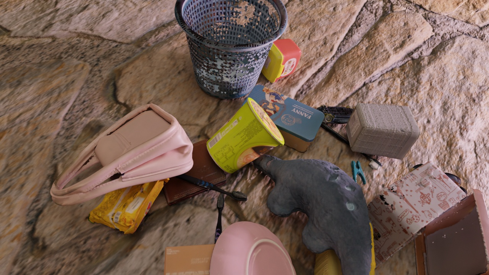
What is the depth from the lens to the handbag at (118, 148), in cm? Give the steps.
Edge pixels: (50, 188), (192, 147)
True span across the line of sight ~ 25.5 cm
Span in the image = sqrt((192 - 50)**2 + (188 - 147)**2) = 148 px
Focal length ~ 350 px
Distance from the camera = focal length * true span / span in the image = 350 * 25.5 / 148 = 60.3 cm
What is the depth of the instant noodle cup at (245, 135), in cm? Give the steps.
Edge pixels: (214, 161), (270, 118)
True span across the line of sight ~ 13.8 cm
Span in the image = sqrt((270 - 214)**2 + (161 - 118)**2) = 71 px
Distance from the camera = focal length * true span / span in the image = 350 * 13.8 / 71 = 68.0 cm
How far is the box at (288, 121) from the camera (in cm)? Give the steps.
Edge pixels: (248, 95), (318, 129)
True span across the line of sight ~ 17.0 cm
Span in the image = sqrt((318 - 248)**2 + (129 - 95)**2) = 78 px
Distance from the camera = focal length * true span / span in the image = 350 * 17.0 / 78 = 76.3 cm
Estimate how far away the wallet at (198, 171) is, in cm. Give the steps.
Edge pixels: (164, 194), (223, 171)
True span across the line of sight ~ 12.5 cm
Span in the image = sqrt((223 - 164)**2 + (194 - 171)**2) = 63 px
Distance from the camera = focal length * true span / span in the image = 350 * 12.5 / 63 = 69.4 cm
